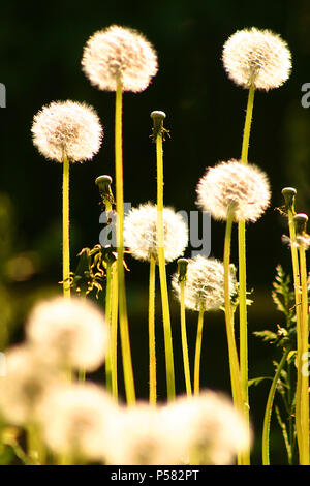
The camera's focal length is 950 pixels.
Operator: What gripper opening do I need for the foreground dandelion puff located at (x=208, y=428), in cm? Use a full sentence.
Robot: The foreground dandelion puff located at (x=208, y=428) is approximately 3.9cm in width.
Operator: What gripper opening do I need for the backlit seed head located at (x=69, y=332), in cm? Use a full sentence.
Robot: The backlit seed head located at (x=69, y=332) is approximately 4.1cm in width.
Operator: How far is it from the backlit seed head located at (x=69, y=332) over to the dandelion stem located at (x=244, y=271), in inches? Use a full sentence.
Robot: The direct distance between the backlit seed head located at (x=69, y=332) and the dandelion stem located at (x=244, y=271) works out to 9.1in.
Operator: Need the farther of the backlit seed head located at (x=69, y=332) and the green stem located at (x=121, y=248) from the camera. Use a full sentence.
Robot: Measured from the camera, the farther of the backlit seed head located at (x=69, y=332) and the green stem located at (x=121, y=248) is the green stem.
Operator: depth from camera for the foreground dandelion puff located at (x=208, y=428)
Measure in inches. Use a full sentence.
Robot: Along the camera's viewing axis, the foreground dandelion puff located at (x=208, y=428) is 18.0in out.
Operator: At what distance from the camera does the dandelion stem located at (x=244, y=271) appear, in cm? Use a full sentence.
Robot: The camera sees the dandelion stem located at (x=244, y=271) at a depth of 66.9cm.
